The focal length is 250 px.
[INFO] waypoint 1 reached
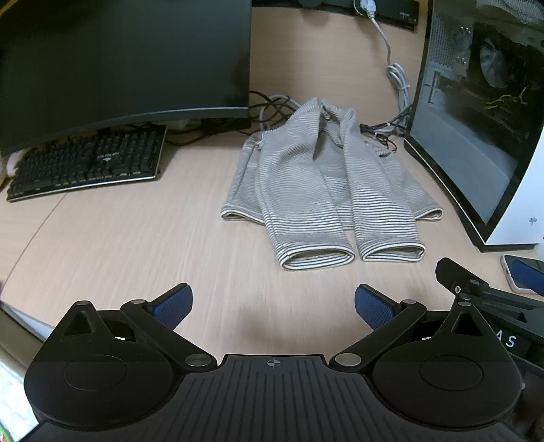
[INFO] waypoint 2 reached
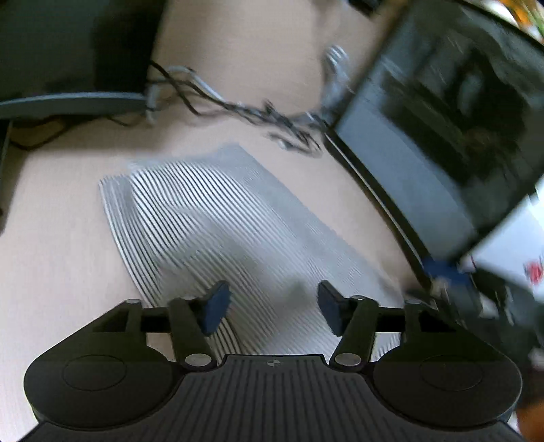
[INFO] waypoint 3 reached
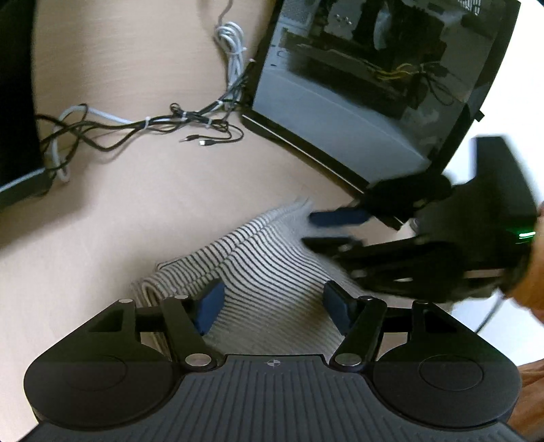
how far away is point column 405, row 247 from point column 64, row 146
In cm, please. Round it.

Approximately 43 centimeters.

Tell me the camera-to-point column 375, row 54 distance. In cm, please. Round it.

That's 28 centimeters.

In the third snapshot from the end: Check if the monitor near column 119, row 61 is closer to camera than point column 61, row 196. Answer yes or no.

Yes.

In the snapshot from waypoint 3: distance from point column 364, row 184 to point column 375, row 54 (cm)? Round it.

Somewhere around 20 centimeters.

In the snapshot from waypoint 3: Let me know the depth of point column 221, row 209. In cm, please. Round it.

Roughly 29 centimeters from the viewpoint.

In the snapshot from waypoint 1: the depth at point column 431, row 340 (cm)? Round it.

Depth: 6 centimeters.

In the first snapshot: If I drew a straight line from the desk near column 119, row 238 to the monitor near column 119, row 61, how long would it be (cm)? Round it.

Straight line: 30 centimeters.

